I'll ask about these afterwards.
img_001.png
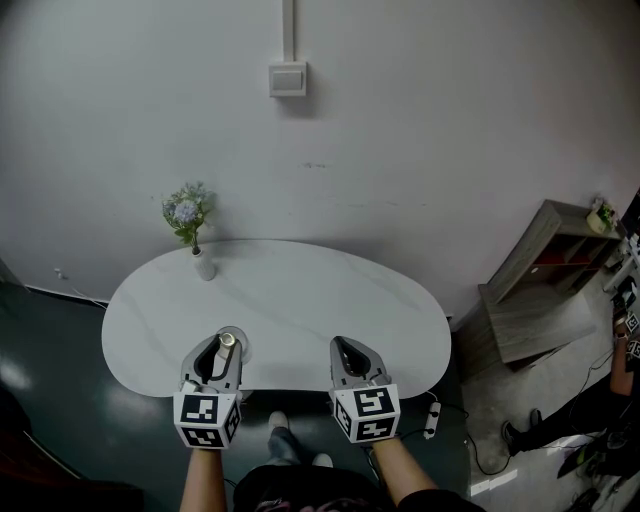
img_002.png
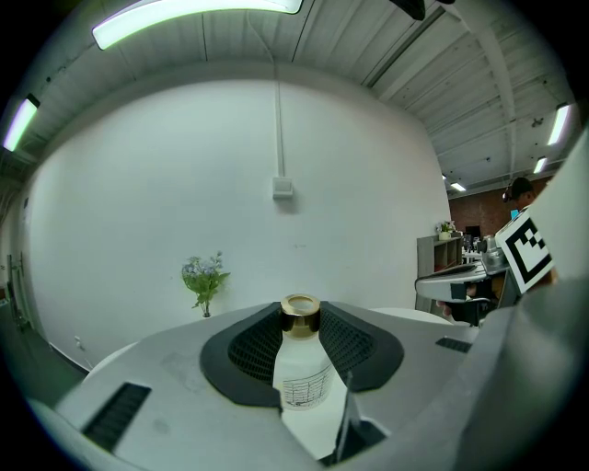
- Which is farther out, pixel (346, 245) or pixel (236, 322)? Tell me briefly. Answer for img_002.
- Pixel (346, 245) is the more distant one.
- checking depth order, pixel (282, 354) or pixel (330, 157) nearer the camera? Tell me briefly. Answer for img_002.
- Pixel (282, 354) sits closer.
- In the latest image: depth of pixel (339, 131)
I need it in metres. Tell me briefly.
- It's about 0.711 m away.
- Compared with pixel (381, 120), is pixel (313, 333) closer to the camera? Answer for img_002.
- yes
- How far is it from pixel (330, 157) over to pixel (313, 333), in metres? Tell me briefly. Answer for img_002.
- About 0.781 m apart.
